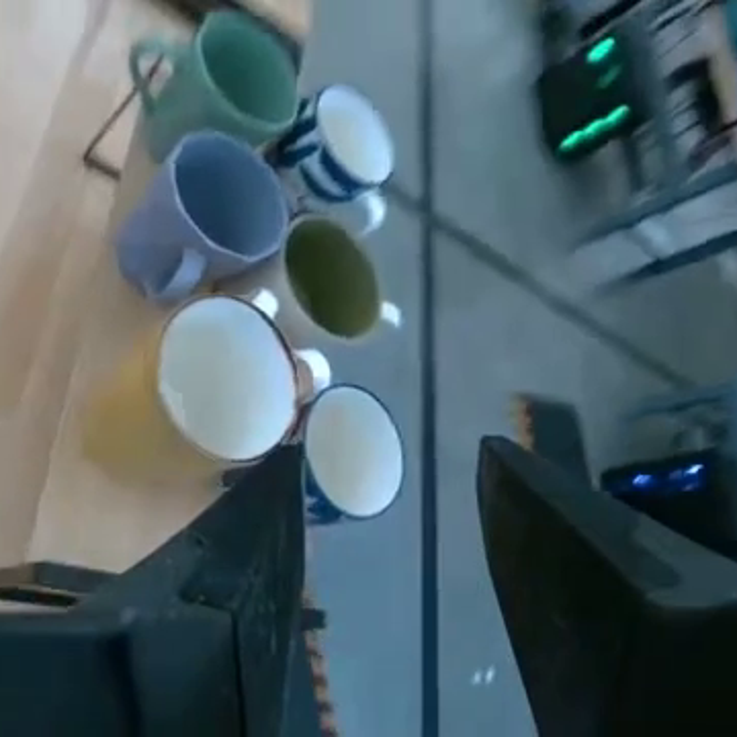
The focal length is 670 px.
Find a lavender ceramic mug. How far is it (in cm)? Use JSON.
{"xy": [224, 185], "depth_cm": 44.0}
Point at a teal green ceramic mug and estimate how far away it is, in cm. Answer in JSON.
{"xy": [256, 74], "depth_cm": 49.7}
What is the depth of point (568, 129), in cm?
324.9
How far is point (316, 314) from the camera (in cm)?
49.6
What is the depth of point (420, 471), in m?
2.112
